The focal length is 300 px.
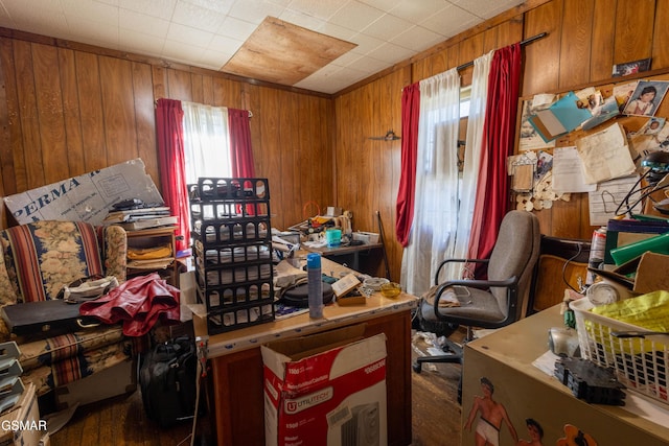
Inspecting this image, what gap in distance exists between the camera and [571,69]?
1.94 m

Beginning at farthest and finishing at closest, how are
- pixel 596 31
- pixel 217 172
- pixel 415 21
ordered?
pixel 217 172, pixel 415 21, pixel 596 31

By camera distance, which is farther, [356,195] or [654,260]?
[356,195]

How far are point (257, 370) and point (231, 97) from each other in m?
3.10

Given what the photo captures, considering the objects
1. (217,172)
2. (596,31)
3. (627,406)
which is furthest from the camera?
(217,172)

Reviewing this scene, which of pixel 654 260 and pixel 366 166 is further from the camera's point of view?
pixel 366 166

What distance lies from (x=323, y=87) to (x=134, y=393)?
11.6 feet

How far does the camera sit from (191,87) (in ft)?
10.3

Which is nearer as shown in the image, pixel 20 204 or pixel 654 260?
pixel 654 260

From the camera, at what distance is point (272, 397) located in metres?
1.04

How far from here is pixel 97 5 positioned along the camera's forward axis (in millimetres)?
2086

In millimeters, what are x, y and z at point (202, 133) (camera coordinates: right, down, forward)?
(-1393, -947, 3186)

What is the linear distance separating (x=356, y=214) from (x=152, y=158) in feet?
7.62

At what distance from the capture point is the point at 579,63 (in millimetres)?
1901

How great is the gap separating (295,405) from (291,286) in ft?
1.76

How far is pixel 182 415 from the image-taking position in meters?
1.59

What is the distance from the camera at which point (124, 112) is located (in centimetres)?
284

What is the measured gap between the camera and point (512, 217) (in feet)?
6.35

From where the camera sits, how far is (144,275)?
2.60m

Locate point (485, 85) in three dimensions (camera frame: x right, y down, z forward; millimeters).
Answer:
(1176, -1075, 2355)

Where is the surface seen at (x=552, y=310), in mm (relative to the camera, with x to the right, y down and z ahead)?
(868, 350, 1205)

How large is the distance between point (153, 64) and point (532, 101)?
10.9 feet

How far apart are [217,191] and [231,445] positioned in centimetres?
91
